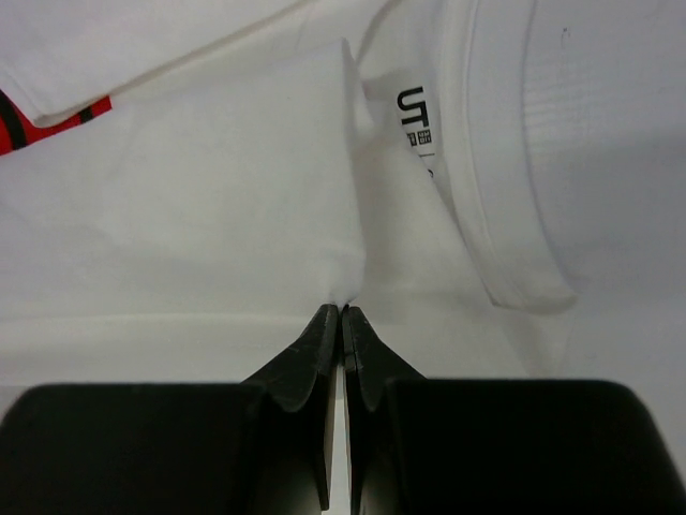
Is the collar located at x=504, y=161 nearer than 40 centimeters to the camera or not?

Yes

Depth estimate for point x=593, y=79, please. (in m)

0.152 meters from the camera.

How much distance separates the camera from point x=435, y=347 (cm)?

Around 18.0 centimeters.

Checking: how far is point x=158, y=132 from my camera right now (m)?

Roughly 0.160 meters from the viewpoint.

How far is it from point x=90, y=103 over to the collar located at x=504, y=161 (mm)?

Roughly 171 millimeters.

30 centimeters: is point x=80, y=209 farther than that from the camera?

No

